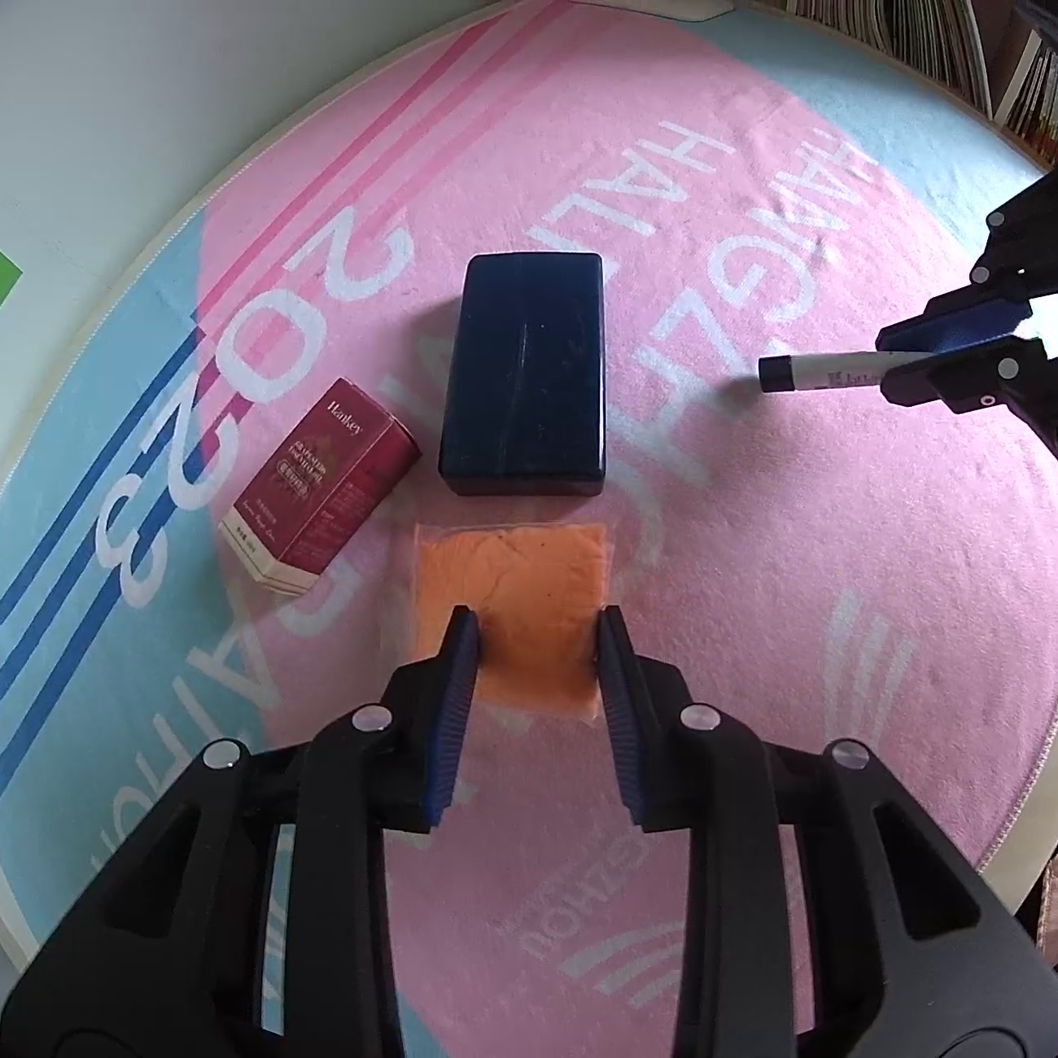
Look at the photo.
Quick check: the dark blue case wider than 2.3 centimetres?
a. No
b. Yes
b. Yes
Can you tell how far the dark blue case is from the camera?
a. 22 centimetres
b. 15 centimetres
b. 15 centimetres
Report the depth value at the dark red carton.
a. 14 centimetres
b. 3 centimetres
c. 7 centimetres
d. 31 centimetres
a. 14 centimetres
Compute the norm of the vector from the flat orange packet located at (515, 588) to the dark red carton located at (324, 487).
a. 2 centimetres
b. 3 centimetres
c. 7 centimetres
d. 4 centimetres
c. 7 centimetres
